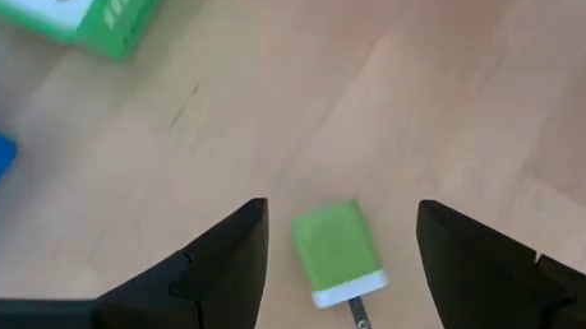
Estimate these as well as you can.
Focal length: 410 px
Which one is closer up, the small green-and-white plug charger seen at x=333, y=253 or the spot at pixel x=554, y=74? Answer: The small green-and-white plug charger seen at x=333, y=253.
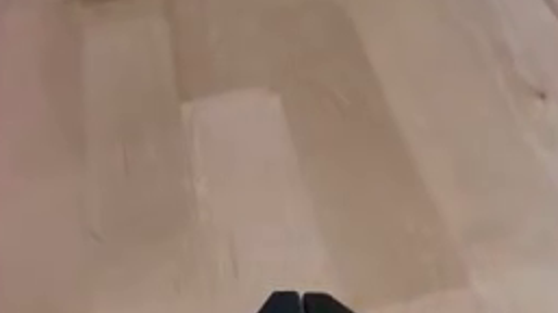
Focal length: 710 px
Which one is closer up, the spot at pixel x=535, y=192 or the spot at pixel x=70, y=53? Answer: The spot at pixel x=535, y=192.
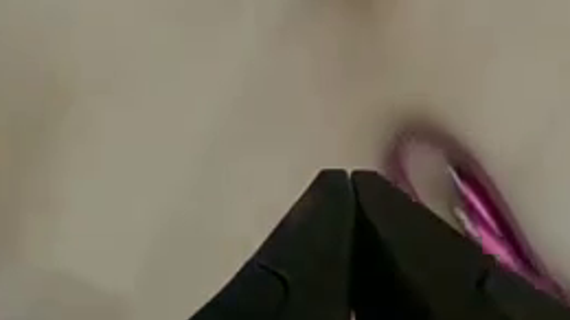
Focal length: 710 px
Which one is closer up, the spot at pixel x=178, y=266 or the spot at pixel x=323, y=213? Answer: The spot at pixel x=323, y=213.
